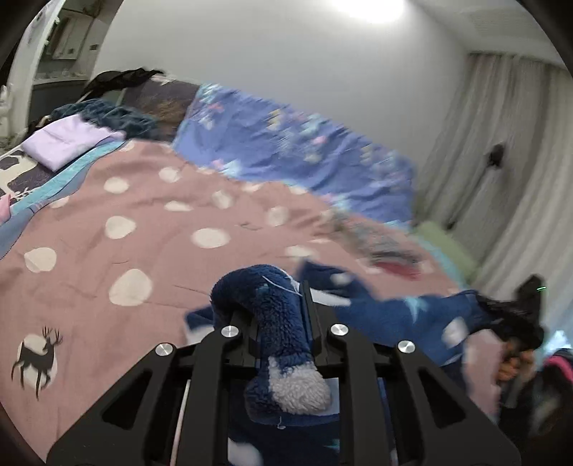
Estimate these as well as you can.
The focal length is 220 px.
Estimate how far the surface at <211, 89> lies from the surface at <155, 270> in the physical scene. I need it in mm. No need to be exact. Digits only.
1082
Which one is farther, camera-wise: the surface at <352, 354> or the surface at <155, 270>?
surface at <155, 270>
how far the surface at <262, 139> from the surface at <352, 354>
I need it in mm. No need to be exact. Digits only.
1145
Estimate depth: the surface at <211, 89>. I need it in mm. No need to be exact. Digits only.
967
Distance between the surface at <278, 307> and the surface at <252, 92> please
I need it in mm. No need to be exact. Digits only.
1332
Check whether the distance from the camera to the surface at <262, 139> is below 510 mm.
no
